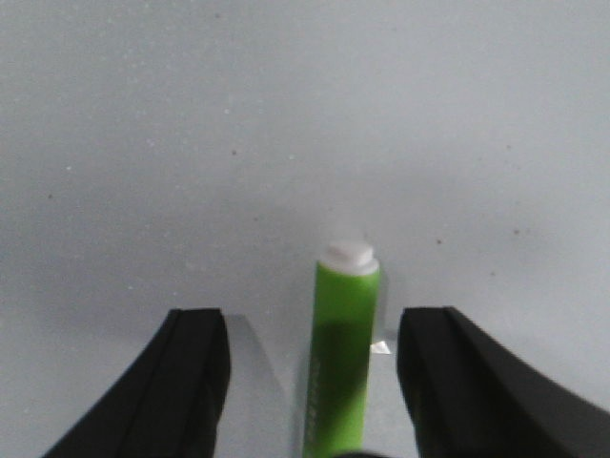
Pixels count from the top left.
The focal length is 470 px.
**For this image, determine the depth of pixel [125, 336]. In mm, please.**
129 millimetres

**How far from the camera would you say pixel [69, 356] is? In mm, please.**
130 millimetres

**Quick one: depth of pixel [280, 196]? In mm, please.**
122 millimetres

